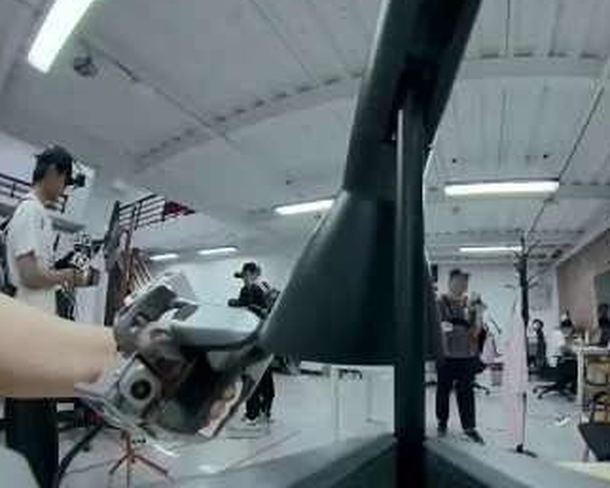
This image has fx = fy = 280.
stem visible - Yes
